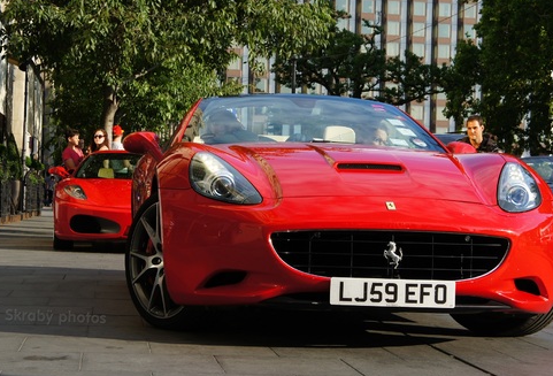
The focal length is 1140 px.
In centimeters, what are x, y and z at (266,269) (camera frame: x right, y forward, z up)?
(-5, 525, -38)

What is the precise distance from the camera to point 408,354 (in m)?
5.45

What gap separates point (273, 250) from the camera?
5248mm

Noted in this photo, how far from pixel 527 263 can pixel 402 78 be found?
67.4m

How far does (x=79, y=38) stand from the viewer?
66.3 feet

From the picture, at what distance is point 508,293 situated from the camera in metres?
5.48

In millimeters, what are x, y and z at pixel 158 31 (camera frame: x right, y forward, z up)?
(-2237, 21439, 2954)

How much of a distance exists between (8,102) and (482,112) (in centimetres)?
1880

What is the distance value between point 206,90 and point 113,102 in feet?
49.5

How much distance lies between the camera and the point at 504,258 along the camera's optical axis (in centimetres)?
546

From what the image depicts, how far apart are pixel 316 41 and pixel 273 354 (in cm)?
1946

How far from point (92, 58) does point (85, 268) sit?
12.2 meters

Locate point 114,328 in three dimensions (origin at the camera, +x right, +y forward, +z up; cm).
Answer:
(-86, 601, -74)

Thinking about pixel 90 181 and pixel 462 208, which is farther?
pixel 90 181

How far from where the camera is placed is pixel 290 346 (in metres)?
5.57

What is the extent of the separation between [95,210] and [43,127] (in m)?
38.3

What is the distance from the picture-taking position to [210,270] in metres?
5.36

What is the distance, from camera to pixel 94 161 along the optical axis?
1434cm

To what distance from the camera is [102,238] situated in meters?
13.2

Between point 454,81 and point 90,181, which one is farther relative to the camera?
point 454,81

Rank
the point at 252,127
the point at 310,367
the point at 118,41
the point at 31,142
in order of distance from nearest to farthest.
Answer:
the point at 310,367 → the point at 252,127 → the point at 118,41 → the point at 31,142

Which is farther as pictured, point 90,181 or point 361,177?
point 90,181

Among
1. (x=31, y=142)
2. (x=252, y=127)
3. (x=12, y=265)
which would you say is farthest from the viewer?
(x=31, y=142)
